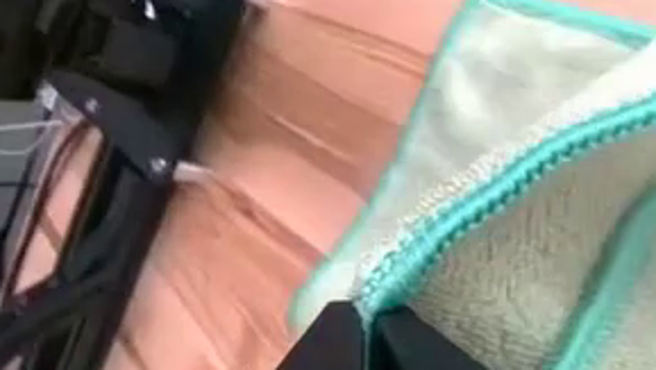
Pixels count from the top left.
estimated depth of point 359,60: 13.5 in
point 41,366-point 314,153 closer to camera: point 314,153
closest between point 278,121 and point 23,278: point 278,121
